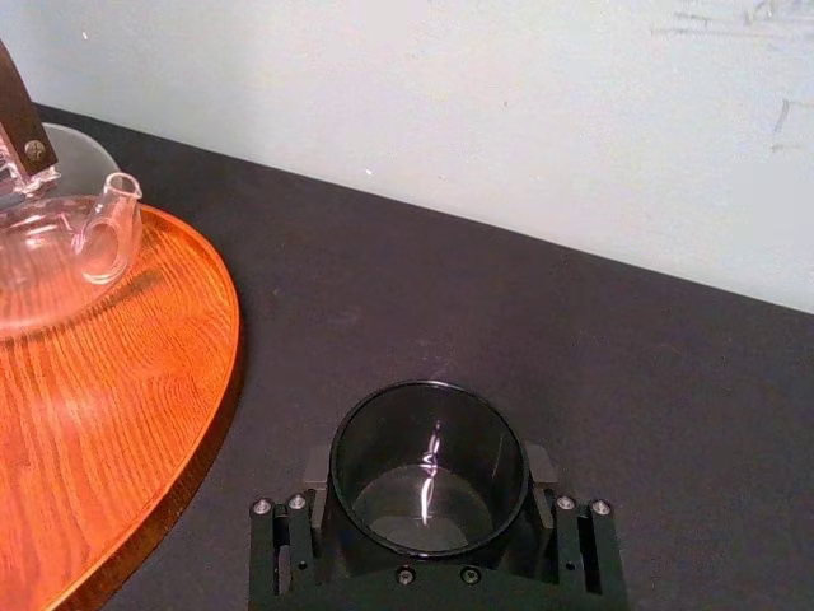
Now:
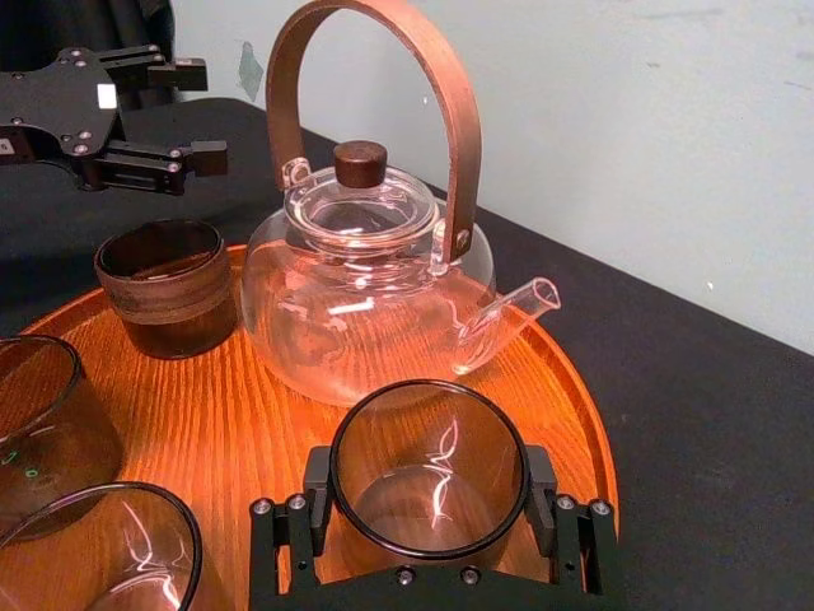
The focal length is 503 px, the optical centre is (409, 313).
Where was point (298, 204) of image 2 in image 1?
out of view
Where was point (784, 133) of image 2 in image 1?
[364, 25]
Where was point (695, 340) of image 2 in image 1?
[353, 220]
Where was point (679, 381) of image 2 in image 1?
[332, 254]
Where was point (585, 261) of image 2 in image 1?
[269, 172]
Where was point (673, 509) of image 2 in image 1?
[306, 351]
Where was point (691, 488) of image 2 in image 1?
[324, 332]
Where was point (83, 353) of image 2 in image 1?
out of view
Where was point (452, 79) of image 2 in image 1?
out of view
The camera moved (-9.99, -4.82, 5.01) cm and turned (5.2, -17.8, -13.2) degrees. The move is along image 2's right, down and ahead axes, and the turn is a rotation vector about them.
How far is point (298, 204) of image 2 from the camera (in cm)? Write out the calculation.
In image 1: out of view, so can't triangulate
Depth by eye ~ 26.0 cm
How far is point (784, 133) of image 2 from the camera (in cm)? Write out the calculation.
In image 1: (364, 25)
Lens distortion: small
Without the rotation = (364, 25) rotated by (-5.2, 17.8, 13.2) degrees = (582, 88)
Shift in x = 582 - 784 = -202 px
Pixels from centre = 582 - 409 = 173 px
Depth = (focal length * move right - pixels from centre * move ahead) / shift = (503 * (-9.99) - 173 * 5.01) / (-202) = (-5024.97 - 866.73) / (-202) = -5891.7 / (-202) = 29.2 cm
